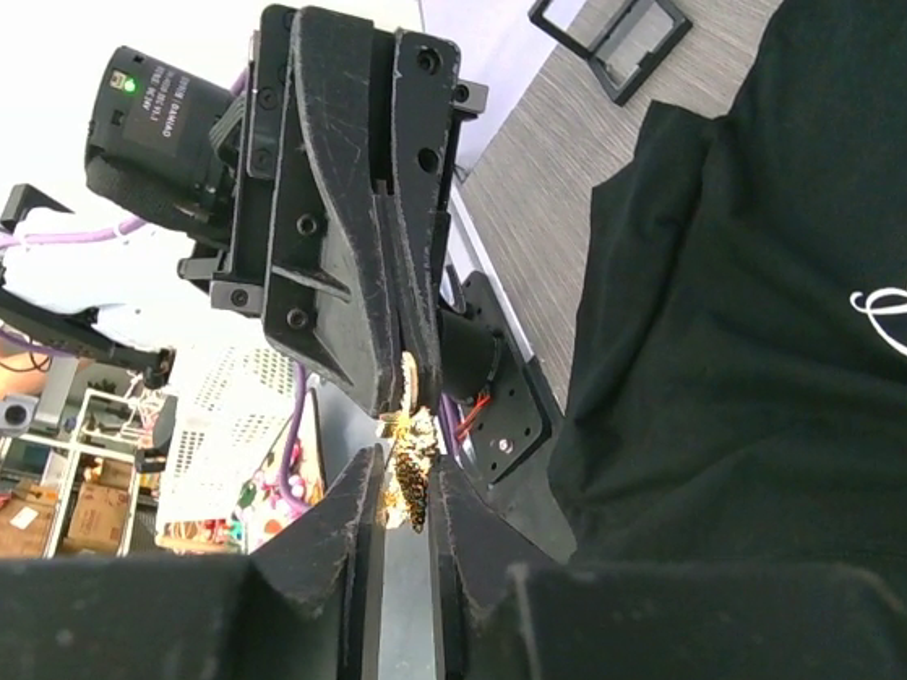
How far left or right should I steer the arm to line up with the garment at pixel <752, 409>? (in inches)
6.5 in to the right

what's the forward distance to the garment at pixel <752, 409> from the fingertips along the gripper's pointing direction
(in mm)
About 110 mm

